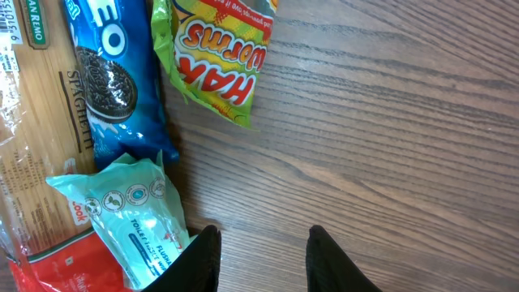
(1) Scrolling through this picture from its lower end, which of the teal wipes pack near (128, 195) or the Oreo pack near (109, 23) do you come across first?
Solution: The teal wipes pack
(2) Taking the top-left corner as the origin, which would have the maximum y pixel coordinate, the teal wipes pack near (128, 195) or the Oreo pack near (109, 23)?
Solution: The teal wipes pack
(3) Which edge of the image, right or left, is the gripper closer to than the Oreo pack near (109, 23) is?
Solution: Right
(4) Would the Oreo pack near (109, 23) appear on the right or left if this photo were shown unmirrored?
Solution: Left
